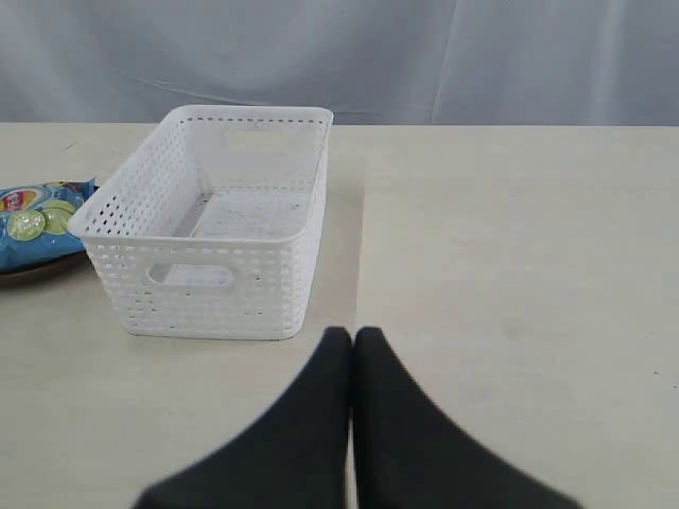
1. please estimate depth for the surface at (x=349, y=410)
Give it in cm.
The depth is 9.7 centimeters.
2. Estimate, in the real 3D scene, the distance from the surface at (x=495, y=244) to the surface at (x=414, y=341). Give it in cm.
Approximately 14.1 centimeters.
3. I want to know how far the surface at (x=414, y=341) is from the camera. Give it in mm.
Close to 362 millimeters.
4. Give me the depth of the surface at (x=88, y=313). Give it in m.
The depth is 0.392 meters.
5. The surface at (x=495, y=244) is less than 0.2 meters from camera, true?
No.
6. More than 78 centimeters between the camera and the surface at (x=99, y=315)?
No.
